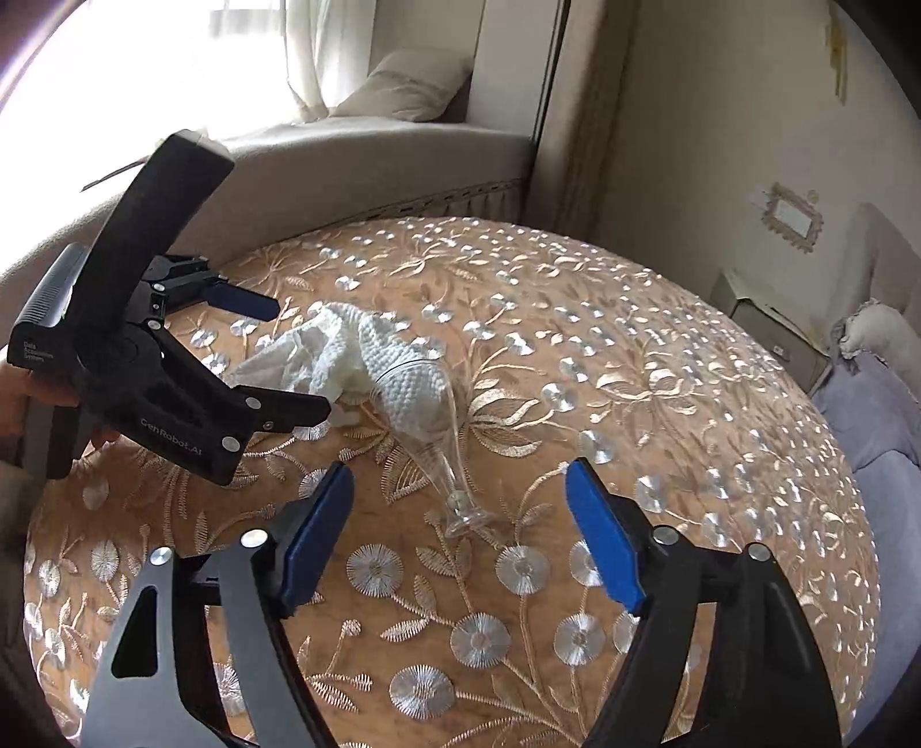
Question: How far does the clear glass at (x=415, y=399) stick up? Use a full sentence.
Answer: In this pose, the height of the clear glass at (x=415, y=399) is 2.6 centimetres.

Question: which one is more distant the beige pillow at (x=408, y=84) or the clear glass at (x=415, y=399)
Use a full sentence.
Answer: Of the pair the beige pillow at (x=408, y=84) and the clear glass at (x=415, y=399), the one farther out is the beige pillow.

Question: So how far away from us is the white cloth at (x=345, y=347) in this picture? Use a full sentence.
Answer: The white cloth at (x=345, y=347) is at a depth of 19.0 centimetres.

